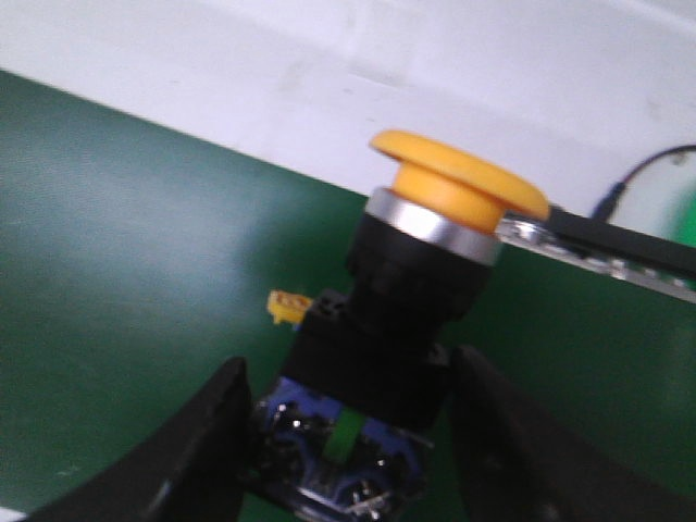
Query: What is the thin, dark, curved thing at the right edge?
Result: A cable
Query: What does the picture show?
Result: A blurry black object with a silver band and a round yellow-orange top is held between dark gripper fingers over a dark green surface beside a white one.
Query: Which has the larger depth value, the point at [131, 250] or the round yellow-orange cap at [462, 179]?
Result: point at [131, 250]
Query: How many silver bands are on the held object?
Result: One
